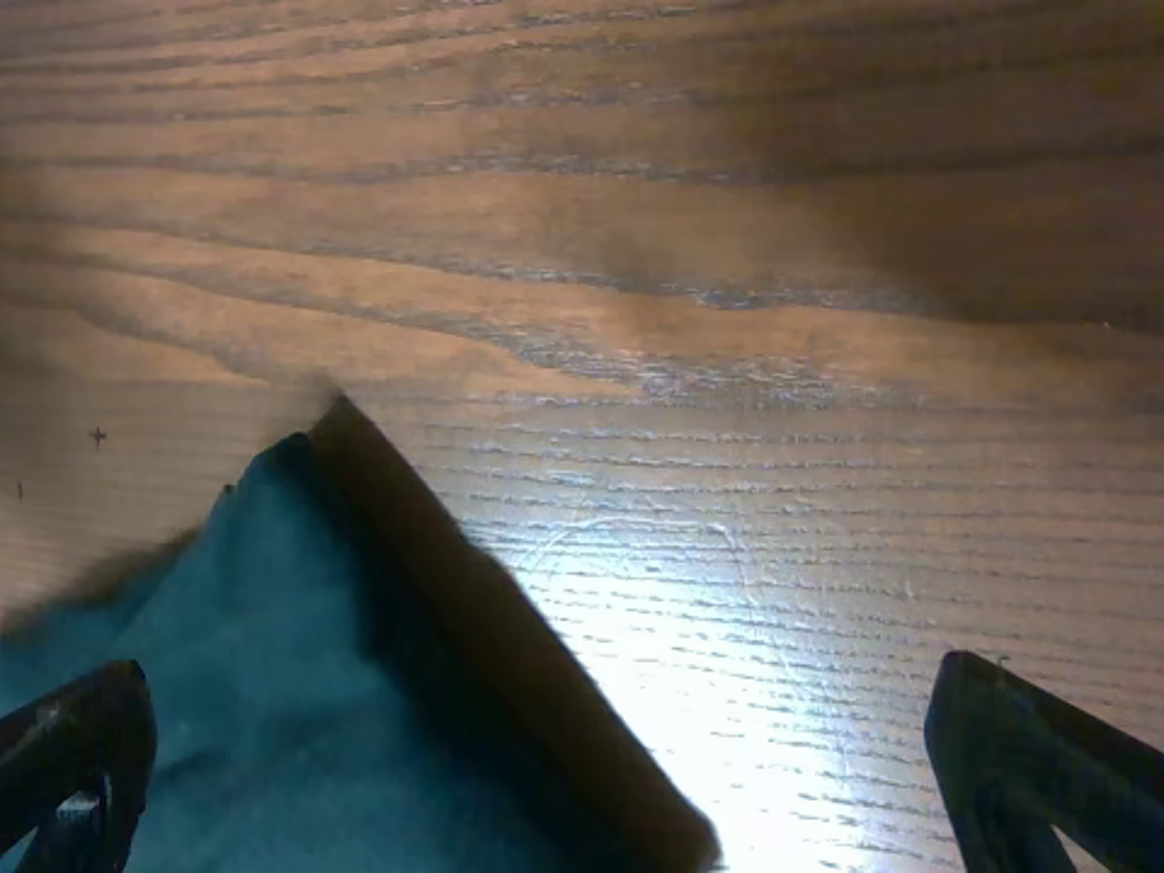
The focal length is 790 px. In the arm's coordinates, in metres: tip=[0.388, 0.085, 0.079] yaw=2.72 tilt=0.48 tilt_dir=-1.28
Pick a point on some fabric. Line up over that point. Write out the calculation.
Fabric: pixel (350, 762)
Where the gripper would land: (661, 559)
Error right in the picture ≈ -0.068 m
Error up in the picture ≈ -0.049 m
Picture right, in the arm's axes = (cos(yaw), sin(yaw)) = (cos(2.72), sin(2.72)) = (-0.912, 0.409)
Picture up, in the arm's axes = (-sin(yaw), cos(yaw)) = (-0.409, -0.912)
Move = error right × picture right + error up × picture up = -0.068 × (-0.912, 0.409) + (-0.049) × (-0.409, -0.912) = (0.082, 0.017) m
New position = tip + move = (0.388, 0.085) + (0.082, 0.017) = (0.470, 0.102) m
Length of the move = √(0.082² + 0.017²) = 0.084 m
Lined up before moving (within 0.02 m)? 0.084 ≥ 0.02, so no
